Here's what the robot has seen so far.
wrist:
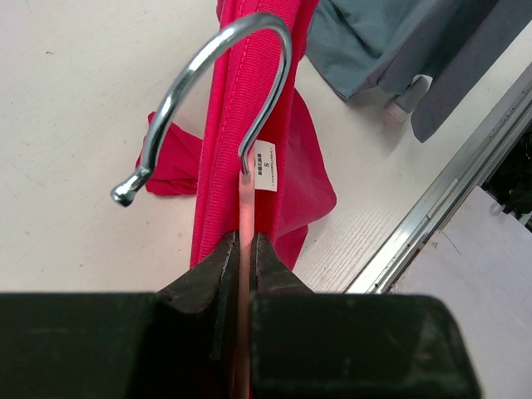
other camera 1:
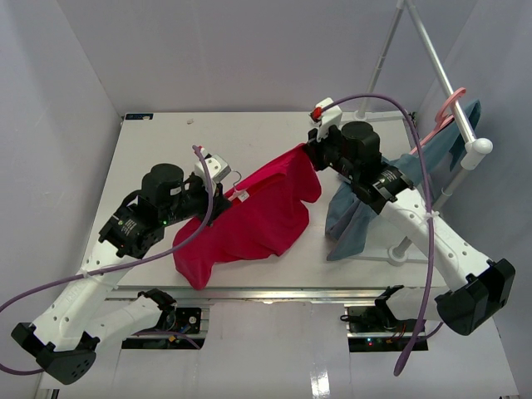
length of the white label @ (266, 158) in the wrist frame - 0.9 in
